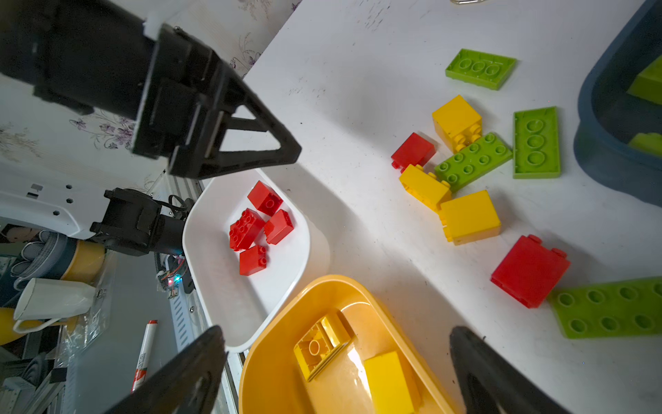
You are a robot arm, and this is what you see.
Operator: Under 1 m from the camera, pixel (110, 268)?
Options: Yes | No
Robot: Yes
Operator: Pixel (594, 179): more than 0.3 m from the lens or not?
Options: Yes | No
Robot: No
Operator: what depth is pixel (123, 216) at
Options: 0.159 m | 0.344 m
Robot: 0.344 m
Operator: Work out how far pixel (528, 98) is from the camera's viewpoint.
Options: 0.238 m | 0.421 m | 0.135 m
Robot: 0.238 m
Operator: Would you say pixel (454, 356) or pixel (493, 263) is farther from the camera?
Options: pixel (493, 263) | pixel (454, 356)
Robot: pixel (493, 263)
